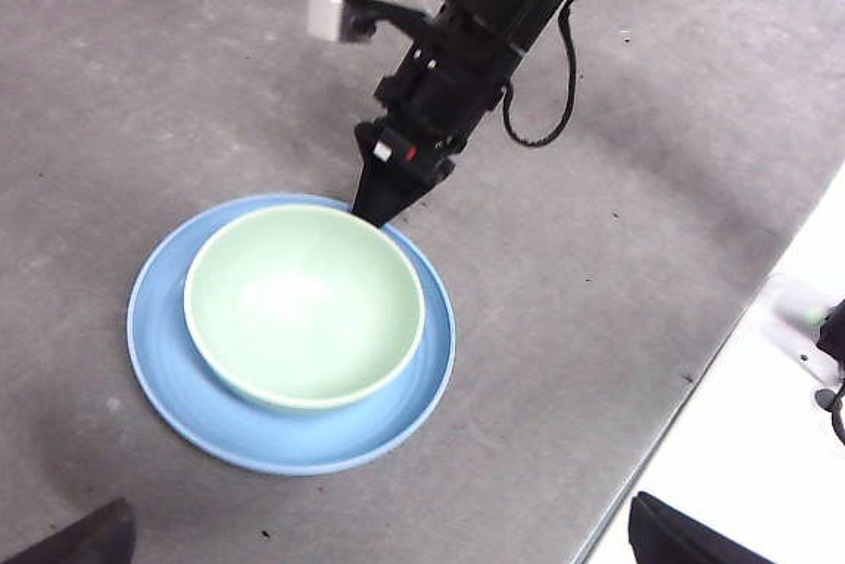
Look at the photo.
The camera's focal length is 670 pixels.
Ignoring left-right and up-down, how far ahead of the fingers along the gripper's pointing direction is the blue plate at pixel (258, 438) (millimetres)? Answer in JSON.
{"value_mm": 269}
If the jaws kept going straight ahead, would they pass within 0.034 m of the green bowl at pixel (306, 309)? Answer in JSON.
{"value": false}
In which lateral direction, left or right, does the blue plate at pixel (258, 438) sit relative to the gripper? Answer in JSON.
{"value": "left"}
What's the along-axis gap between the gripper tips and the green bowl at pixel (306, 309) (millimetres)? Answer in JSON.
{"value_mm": 341}
